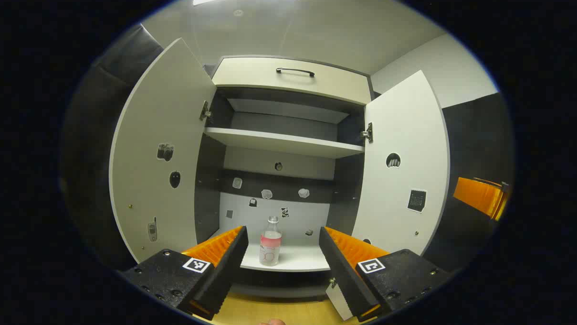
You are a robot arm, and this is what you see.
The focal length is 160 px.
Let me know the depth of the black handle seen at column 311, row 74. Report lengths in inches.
The depth is 14.7 in.

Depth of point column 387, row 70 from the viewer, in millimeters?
I'd say 1195 mm.

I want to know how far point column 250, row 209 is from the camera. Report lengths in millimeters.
I'd estimate 597 mm.

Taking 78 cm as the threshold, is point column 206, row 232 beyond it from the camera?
No

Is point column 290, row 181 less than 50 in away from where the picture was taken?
Yes

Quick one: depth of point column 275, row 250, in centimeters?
Estimated at 35.5 cm.

